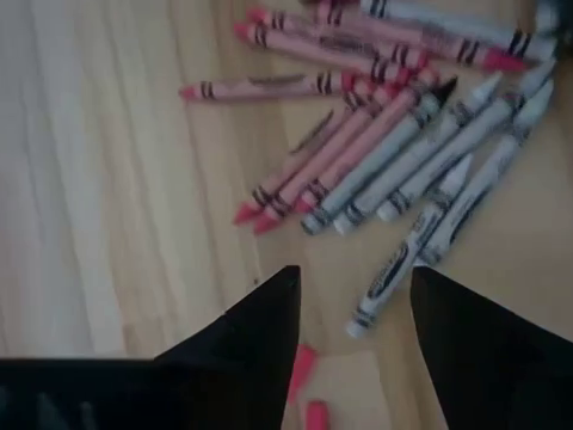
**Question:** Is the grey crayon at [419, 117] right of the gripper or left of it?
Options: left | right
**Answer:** right

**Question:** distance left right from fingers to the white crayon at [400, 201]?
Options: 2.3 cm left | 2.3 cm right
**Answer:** 2.3 cm right

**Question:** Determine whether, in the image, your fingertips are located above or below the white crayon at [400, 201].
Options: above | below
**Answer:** below

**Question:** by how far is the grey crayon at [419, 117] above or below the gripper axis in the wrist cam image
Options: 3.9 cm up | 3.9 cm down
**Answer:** 3.9 cm up

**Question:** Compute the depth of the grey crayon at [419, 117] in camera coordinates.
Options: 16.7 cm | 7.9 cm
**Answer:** 16.7 cm

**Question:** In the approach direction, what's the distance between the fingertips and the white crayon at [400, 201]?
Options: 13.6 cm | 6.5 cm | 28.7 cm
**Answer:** 6.5 cm

